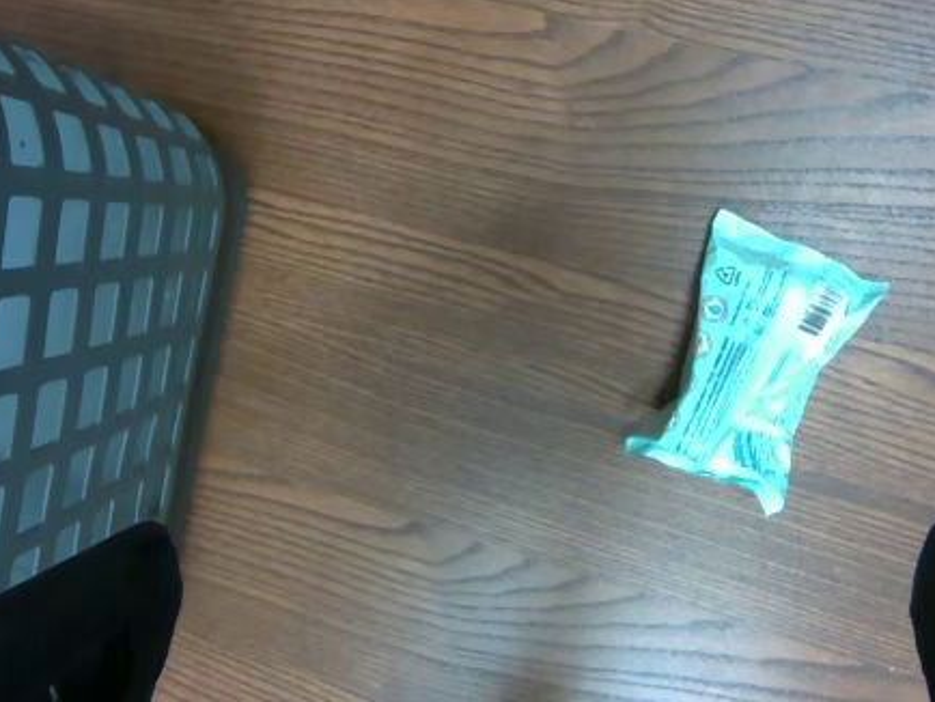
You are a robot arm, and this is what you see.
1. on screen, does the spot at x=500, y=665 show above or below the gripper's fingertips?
Below
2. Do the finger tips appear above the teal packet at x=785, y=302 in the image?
No
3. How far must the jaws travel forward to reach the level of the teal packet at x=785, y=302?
22.6 centimeters
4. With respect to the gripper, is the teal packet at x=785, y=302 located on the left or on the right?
Right
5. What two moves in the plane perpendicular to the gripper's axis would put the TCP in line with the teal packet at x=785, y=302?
Right: 11.8 centimeters, down: 6.5 centimeters
